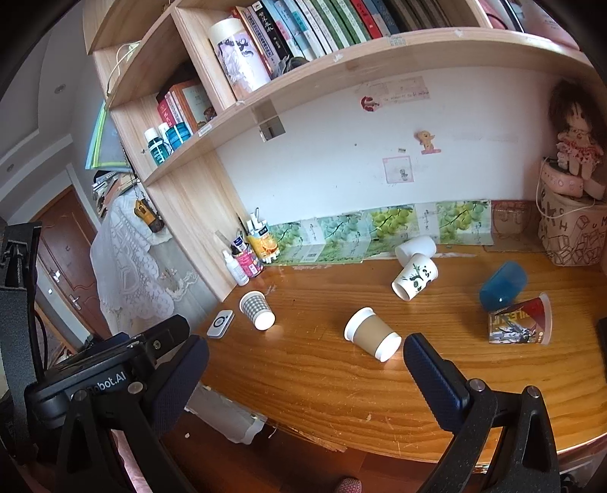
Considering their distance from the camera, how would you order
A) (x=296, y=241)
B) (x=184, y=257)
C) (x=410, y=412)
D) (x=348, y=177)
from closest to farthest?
1. (x=410, y=412)
2. (x=348, y=177)
3. (x=184, y=257)
4. (x=296, y=241)

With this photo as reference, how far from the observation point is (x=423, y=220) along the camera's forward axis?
576 millimetres

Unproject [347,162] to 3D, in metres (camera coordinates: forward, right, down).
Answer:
(0.569, 0.106, -0.277)

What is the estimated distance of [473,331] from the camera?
333 millimetres

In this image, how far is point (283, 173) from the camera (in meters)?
0.67

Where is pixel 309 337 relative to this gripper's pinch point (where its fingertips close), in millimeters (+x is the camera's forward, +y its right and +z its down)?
(357, 4, 113)

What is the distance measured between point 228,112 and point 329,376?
476 millimetres

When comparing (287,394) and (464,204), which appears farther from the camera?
(464,204)

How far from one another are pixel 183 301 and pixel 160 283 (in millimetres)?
117

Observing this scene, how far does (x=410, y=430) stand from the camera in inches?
10.10

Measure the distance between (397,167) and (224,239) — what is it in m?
0.58

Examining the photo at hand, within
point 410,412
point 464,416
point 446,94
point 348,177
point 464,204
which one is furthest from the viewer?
point 348,177

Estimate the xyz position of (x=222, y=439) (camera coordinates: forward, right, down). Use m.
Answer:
(1.034, -0.493, 1.007)

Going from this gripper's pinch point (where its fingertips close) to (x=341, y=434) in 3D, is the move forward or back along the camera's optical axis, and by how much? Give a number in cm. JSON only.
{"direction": "forward", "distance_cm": 16.6}

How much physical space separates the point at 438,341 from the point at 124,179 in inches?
35.25

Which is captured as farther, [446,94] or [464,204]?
[464,204]

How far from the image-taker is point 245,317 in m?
0.62

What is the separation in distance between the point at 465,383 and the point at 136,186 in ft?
2.56

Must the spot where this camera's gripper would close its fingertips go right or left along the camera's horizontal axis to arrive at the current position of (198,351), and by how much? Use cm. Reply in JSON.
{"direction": "left", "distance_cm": 5.1}

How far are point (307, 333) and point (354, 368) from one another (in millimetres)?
144

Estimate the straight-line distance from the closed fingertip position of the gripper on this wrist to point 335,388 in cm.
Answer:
29.9

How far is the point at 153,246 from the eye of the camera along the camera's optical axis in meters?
0.62

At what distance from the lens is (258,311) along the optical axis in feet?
1.76

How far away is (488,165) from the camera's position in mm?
392

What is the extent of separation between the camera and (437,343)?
0.35 meters

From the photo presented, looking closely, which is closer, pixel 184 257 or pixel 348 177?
pixel 348 177

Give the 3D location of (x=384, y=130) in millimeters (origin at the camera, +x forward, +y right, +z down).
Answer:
(469, 185, -328)
